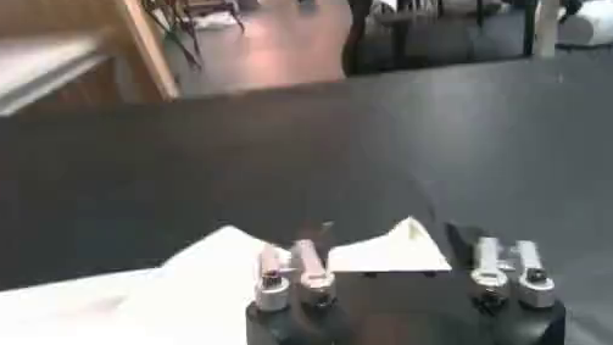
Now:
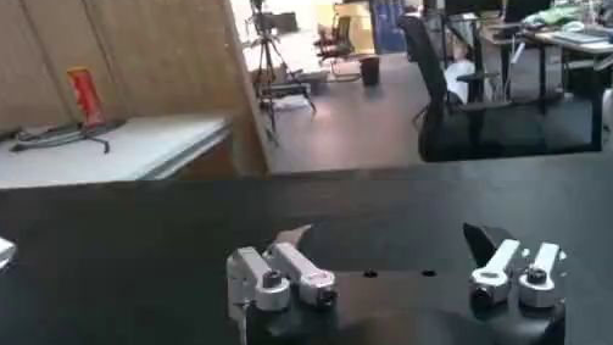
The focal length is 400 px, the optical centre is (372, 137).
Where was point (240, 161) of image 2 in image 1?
[127, 87]
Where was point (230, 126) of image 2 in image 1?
[106, 48]
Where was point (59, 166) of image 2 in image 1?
out of view
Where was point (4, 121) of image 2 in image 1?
out of view
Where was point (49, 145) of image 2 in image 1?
out of view
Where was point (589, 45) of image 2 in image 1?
out of view
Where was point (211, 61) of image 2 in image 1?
out of view
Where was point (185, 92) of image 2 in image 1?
[45, 6]
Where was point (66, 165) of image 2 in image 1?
out of view
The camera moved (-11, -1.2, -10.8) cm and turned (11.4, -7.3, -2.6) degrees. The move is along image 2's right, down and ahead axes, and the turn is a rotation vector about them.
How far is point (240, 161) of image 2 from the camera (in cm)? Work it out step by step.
Same point in image 1: (127, 87)
Lens distortion: small
With the camera's turn undone = (127, 87) rotated by (-11.4, 7.3, 2.6) degrees = (194, 158)
Parallax in x = 194 − 240 = -46 px
Pixels from centre = 194 − 372 = -178 px
Depth = (focal length × move right − pixels from centre × move ahead) ÷ parallax = (400 × (-11) − (-178) × (-10.8)) ÷ (-46) = (-4400 − 1922.4) ÷ (-46) = -6322.4 ÷ (-46) = 137.4 cm
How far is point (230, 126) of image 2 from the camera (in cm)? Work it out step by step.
Same point in image 1: (106, 48)
Lens distortion: small
With the camera's turn undone = (106, 48) rotated by (-11.4, 7.3, 2.6) degrees = (182, 123)
Parallax in x = 182 − 230 = -48 px
Pixels from centre = 182 − 372 = -190 px
Depth = (focal length × move right − pixels from centre × move ahead) ÷ parallax = (400 × (-11) − (-190) × (-10.8)) ÷ (-48) = (-4400 − 2052) ÷ (-48) = -6452 ÷ (-48) = 134.4 cm
